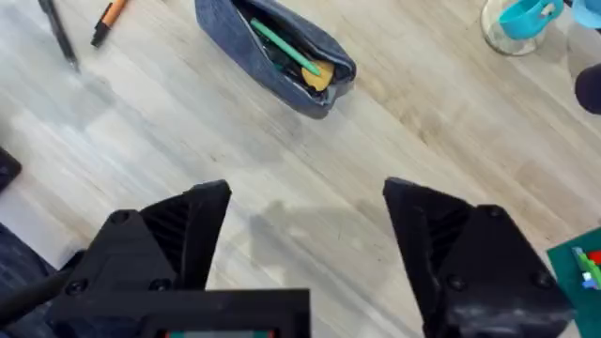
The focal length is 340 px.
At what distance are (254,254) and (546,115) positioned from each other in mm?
470

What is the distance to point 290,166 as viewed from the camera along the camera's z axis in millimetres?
476

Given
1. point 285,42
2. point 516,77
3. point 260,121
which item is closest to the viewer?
point 285,42

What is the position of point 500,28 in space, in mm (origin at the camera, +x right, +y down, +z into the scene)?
(287, -199, 501)

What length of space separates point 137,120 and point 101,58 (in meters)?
0.100

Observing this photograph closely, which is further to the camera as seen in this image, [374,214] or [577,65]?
[577,65]

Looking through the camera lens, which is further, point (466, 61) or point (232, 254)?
point (466, 61)

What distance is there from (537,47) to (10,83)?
74.8 cm

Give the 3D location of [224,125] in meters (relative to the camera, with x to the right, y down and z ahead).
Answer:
(-0.110, -0.054, 0.474)

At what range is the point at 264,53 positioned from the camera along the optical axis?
41.0 cm

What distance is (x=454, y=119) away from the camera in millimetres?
498

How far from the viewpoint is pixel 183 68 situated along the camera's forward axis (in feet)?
1.564

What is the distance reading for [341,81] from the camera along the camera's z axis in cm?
45.6

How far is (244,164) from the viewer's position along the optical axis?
47.2 centimetres

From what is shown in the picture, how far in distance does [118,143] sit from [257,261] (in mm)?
246

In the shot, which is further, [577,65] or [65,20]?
[577,65]

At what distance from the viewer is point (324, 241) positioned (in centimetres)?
47.1

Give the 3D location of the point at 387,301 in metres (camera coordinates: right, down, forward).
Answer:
(0.113, 0.189, 0.470)

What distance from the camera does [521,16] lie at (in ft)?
1.400

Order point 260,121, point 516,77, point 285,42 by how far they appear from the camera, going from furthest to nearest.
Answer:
point 516,77, point 260,121, point 285,42

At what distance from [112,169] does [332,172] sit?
0.298 m

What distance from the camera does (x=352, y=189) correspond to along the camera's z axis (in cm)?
47.9

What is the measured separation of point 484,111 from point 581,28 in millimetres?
209
